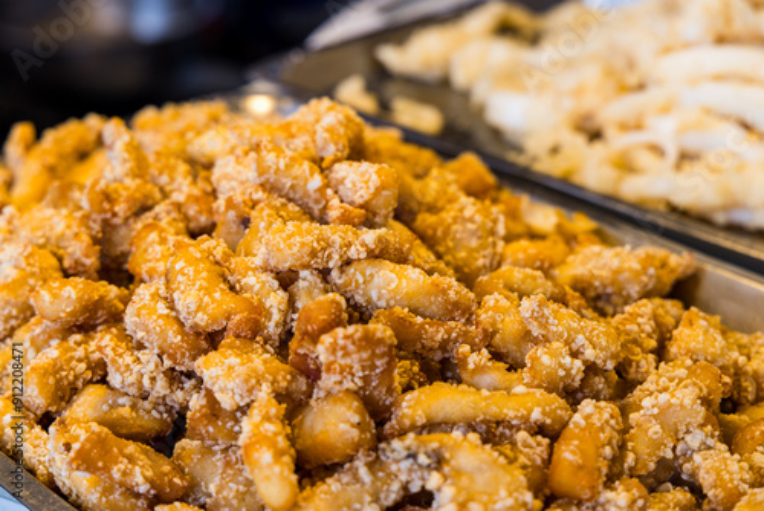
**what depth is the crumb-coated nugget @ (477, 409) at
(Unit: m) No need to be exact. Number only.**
0.41

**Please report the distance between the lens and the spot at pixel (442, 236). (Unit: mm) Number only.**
505

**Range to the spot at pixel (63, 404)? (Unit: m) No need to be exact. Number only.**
0.45

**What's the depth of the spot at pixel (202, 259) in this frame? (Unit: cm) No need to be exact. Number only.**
46

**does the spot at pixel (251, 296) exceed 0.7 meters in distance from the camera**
no

